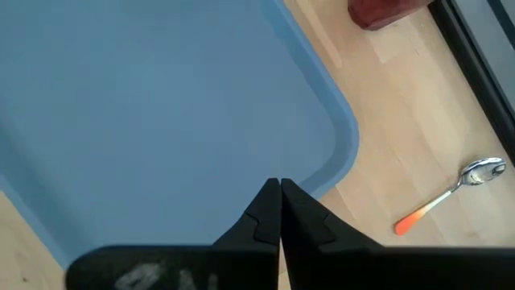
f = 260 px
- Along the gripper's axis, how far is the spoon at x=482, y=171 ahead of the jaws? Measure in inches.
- 9.1 inches
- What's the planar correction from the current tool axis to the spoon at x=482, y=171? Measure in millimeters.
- Right: 305 millimeters; down: 105 millimeters
